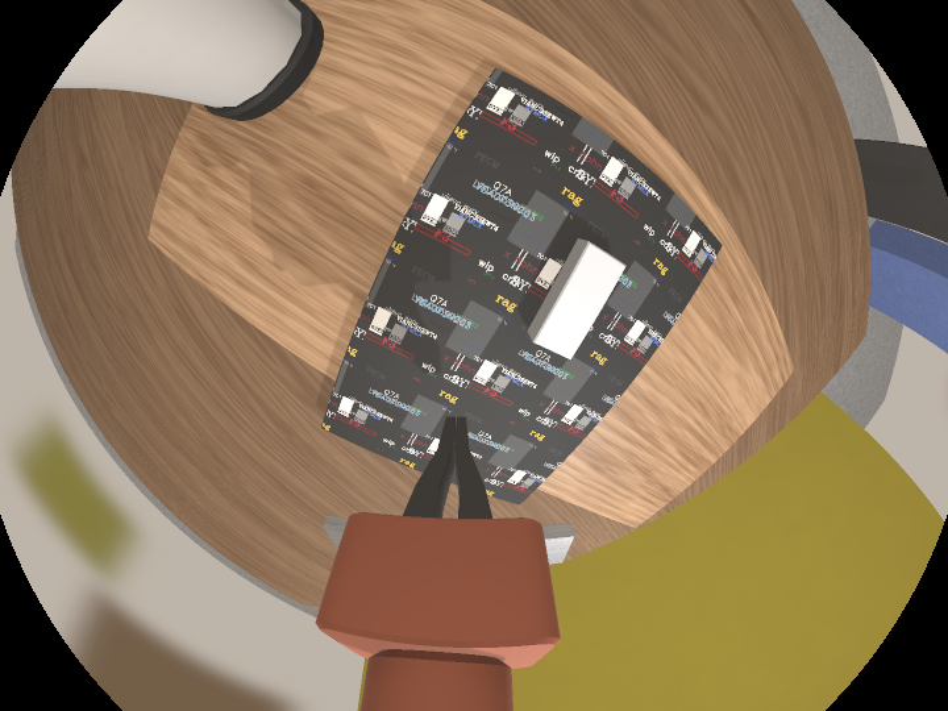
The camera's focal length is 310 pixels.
Q1. How far left/right must the TCP travel to sit in line with the block? Answer in m. Format: JSON Positive means right.
A1. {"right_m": 0.059}

Q2. Is the gripper more to the left than the spot at pixel <780, 400> is? Format: JSON
A2. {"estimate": true}

Q3. How far is the block beyond where the jaws currently end, along the gripper axis? Answer in m. Format: JSON
A3. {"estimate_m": 0.016}

Q4. Should the gripper go up or down in the onboard camera view so it's aimed squarely at the book? Format: JSON
A4. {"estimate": "up"}

Q5. In this image, is the spot at pixel <619, 41> less than 0.5 metres from the tips of the fingers? Format: JSON
A5. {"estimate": true}

Q6. With depth held fixed, what translation aligns the gripper with the spot at pixel <311, 90>? Answer in m. Format: JSON Use signs: + is right and up.
A6. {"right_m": -0.087, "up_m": 0.194}

